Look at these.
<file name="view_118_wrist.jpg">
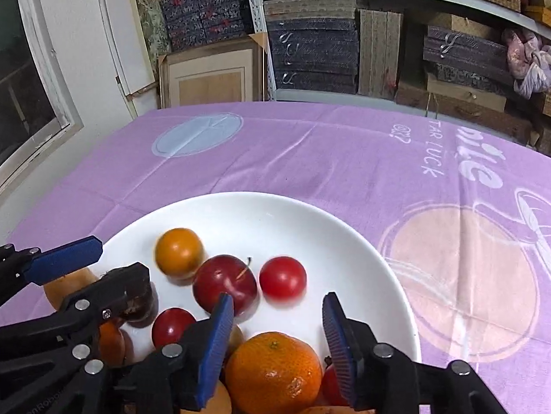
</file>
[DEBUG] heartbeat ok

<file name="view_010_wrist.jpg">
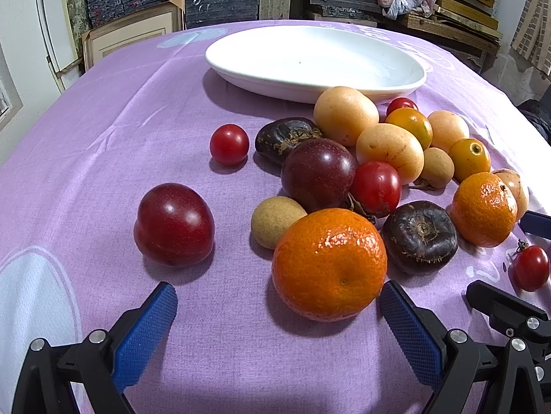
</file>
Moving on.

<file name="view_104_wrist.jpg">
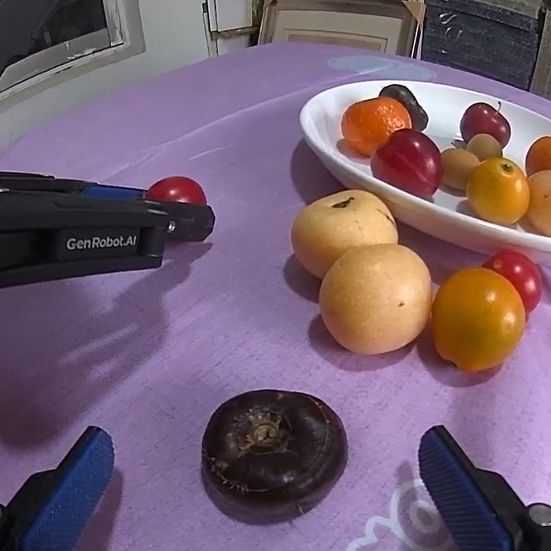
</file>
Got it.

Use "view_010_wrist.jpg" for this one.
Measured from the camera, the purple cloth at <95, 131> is two hundred eleven millimetres away.
